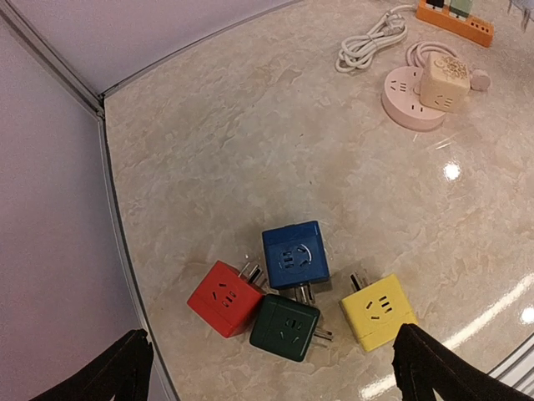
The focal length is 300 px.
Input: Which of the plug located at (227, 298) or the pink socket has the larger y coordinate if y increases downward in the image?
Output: the plug
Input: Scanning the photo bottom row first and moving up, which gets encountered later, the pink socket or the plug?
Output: the pink socket
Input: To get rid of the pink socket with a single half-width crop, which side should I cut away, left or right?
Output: right
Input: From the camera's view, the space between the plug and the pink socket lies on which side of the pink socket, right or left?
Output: left
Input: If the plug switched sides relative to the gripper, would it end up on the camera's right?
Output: yes
